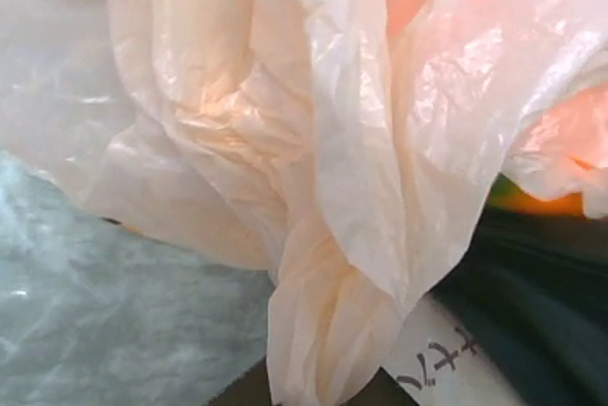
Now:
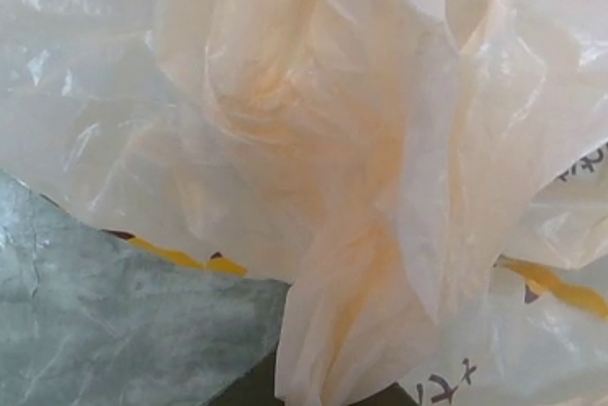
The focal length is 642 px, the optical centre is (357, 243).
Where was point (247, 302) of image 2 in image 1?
[232, 280]
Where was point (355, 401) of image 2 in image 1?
on the gripper
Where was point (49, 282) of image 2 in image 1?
[43, 243]
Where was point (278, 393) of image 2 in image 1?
on the gripper
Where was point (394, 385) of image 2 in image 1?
on the gripper
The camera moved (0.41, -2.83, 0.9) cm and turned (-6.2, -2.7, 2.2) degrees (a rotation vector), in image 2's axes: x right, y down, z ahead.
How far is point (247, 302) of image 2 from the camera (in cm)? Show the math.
Same point in image 1: (232, 280)
Lens distortion: small
With the camera's turn undone = (232, 280) rotated by (6.2, 2.7, -2.2) degrees = (263, 215)
Shift in y = 215 - 302 = -87 px
Pixels from centre = 215 - 243 = -28 px
Depth = (focal length × move down - pixels from centre × move ahead) / shift = (642 × (-2.83) - (-28) × 0.9) / (-87) = (-1816.86 - (-25.2)) / (-87) = -1791.66 / (-87) = 20.6 cm
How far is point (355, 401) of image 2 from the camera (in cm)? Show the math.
Same point in image 1: it moves with the camera, so can't triangulate
Estimated depth ≈ 9.0 cm
